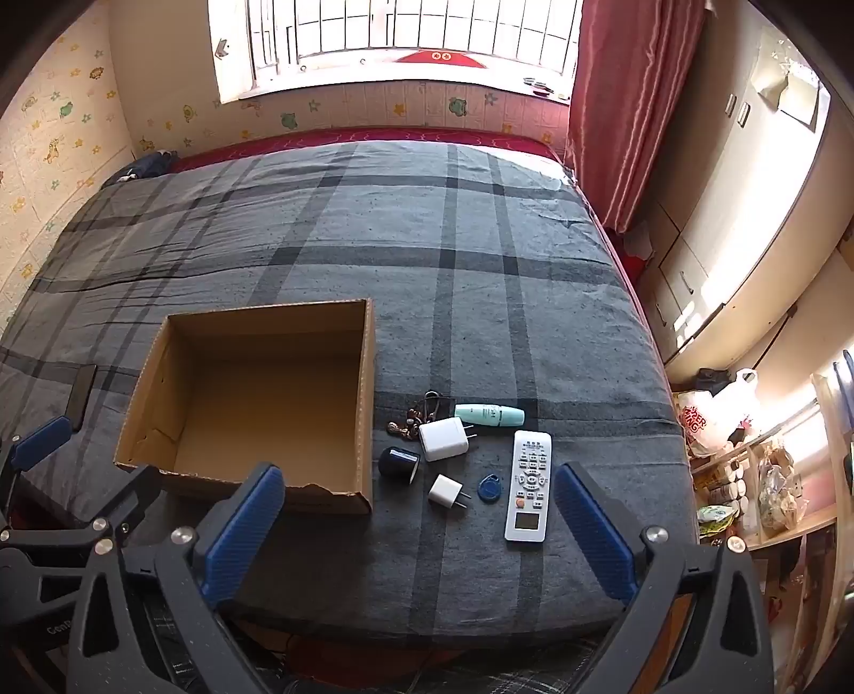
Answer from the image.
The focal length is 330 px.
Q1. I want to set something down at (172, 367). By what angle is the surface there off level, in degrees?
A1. 90°

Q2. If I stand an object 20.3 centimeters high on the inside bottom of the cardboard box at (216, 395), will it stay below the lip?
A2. no

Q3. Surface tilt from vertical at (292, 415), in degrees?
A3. 90°

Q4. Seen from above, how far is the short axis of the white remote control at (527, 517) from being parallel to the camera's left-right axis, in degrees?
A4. 7°

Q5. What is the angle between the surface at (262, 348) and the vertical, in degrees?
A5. 3°

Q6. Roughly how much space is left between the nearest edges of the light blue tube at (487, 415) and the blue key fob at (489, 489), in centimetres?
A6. 6.3 centimeters

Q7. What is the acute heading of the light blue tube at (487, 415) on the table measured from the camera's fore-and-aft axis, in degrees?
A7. 86°

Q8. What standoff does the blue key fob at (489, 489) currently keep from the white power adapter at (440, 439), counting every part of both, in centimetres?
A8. 3.8 centimeters

